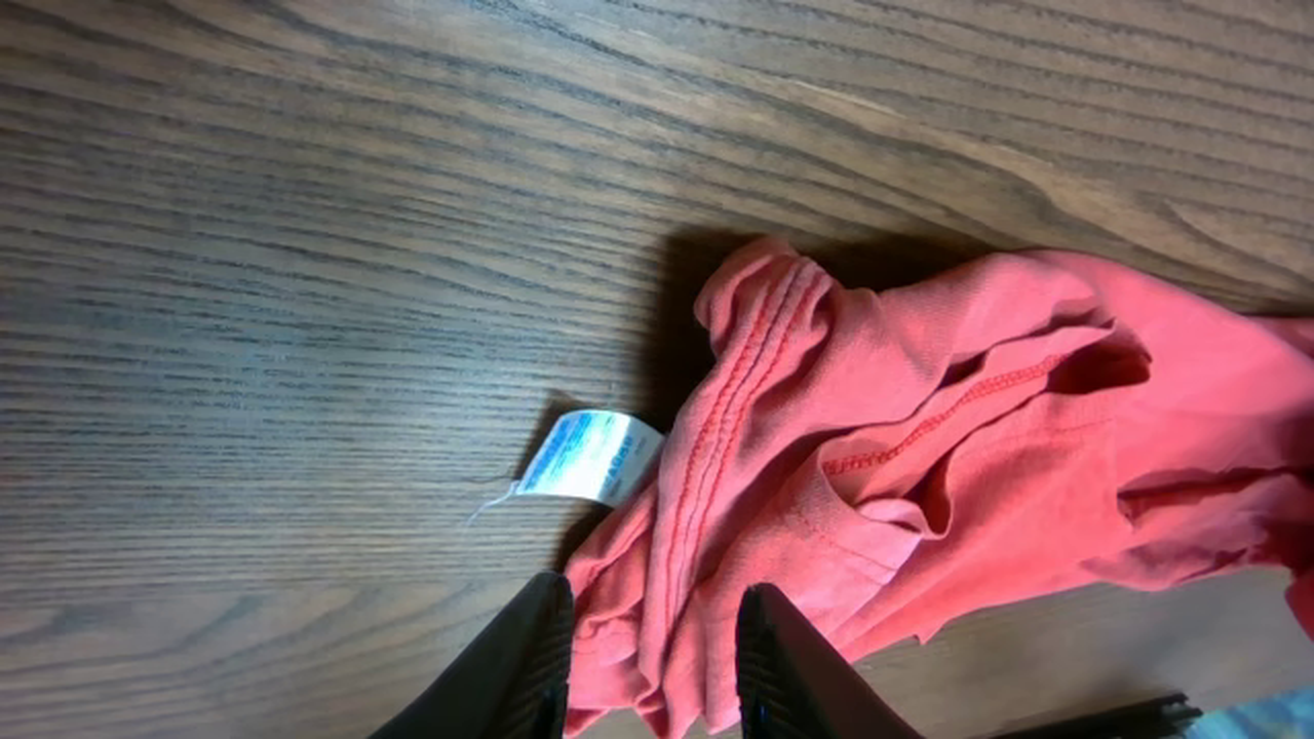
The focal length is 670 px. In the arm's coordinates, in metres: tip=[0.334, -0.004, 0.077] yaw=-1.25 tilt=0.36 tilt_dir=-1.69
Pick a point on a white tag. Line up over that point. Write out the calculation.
White tag: at (596, 458)
Spot straight below the gripper: (541, 314)
Error right in the picture ≈ 0.010 m
Error up in the picture ≈ -0.049 m
Picture right, in the arm's axes = (cos(yaw), sin(yaw)) = (cos(-1.25), sin(-1.25)) = (0.315, -0.949)
Picture up, in the arm's axes = (-sin(yaw), cos(yaw)) = (0.949, 0.315)
Move = error right × picture right + error up × picture up = 0.010 × (0.315, -0.949) + (-0.049) × (0.949, 0.315) = (-0.043, -0.025) m
New position = tip + move = (0.334, -0.004) + (-0.043, -0.025) = (0.291, -0.029) m
Length of the move = √((-0.043)² + (-0.025)²) = 0.050 m
Lined up before moving (within 0.02 m)? 0.050 ≥ 0.02, so no
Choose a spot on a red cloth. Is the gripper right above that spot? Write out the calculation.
Red cloth: at (996, 434)
Spot straight below the gripper: (541, 314)
Error right in the picture ≈ 0.132 m
Error up in the picture ≈ -0.051 m
Picture right, in the arm's axes = (cos(yaw), sin(yaw)) = (cos(-1.25), sin(-1.25)) = (0.315, -0.949)
Picture up, in the arm's axes = (-sin(yaw), cos(yaw)) = (0.949, 0.315)
Move = error right × picture right + error up × picture up = 0.132 × (0.315, -0.949) + (-0.051) × (0.949, 0.315) = (-0.007, -0.141) m
New position = tip + move = (0.334, -0.004) + (-0.007, -0.141) = (0.327, -0.145) m
Length of the move = √((-0.007)² + (-0.141)²) = 0.141 m
Lined up (within 0.02 m)? 0.141 ≥ 0.02, so no
